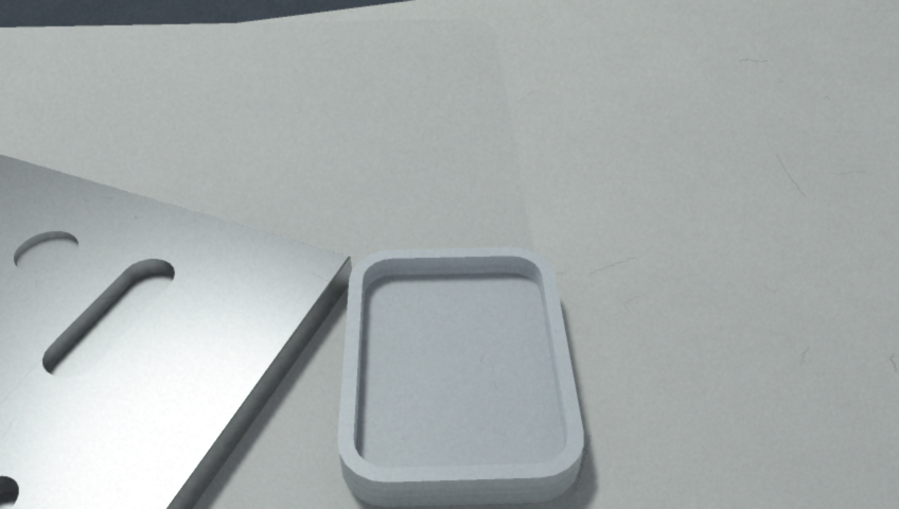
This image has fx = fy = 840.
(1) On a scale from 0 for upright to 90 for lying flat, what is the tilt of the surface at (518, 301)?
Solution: 90°
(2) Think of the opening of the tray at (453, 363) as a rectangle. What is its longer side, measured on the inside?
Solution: 3.2 in
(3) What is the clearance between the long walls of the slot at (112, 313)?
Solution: 0.7 in
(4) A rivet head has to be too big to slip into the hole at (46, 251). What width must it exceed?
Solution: 0.8 in
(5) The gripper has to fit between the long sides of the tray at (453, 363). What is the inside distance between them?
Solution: 2.3 in
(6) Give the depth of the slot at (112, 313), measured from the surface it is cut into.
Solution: 0.3 in
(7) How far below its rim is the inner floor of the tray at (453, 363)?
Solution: 0.3 in
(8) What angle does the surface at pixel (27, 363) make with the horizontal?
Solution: 0°
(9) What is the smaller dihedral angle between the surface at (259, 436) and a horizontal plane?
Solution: 0°
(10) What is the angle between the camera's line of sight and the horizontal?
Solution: 43°
